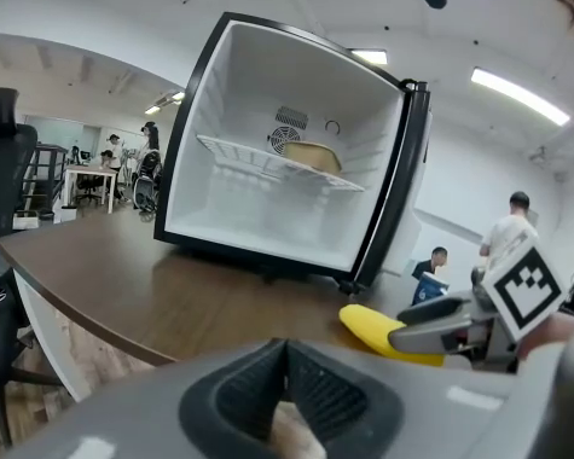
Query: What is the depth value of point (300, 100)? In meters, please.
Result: 0.469
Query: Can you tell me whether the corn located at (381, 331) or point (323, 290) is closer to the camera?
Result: corn located at (381, 331)
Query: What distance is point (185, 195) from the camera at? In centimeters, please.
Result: 32.6
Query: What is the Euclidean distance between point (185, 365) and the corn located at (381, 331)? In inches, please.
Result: 9.2
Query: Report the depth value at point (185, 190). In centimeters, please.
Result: 32.0
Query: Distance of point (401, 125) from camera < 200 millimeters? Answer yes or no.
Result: no
